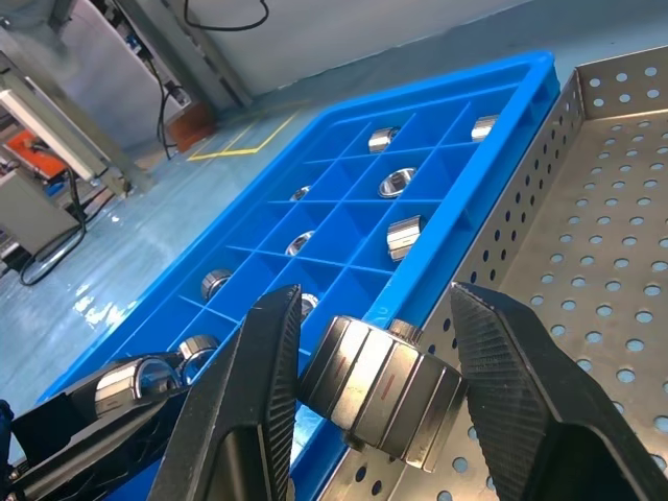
Prompt: Width of the flanged metal roller at pixel (392, 396) please. No need to be exact. Write numbers in words.
Response: Thirty-four millimetres

